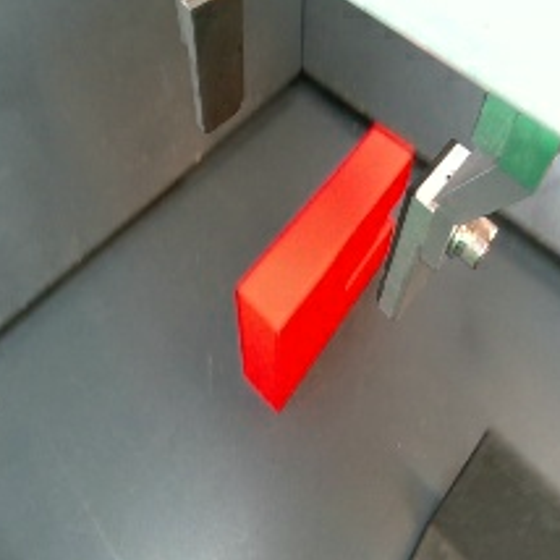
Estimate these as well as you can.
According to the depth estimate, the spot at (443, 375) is two hundred eighteen millimetres from the camera.
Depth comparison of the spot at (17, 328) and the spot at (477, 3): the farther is the spot at (17, 328).
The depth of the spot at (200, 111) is one hundred sixty-seven millimetres.
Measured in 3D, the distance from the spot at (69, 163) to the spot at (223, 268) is ninety-nine millimetres.
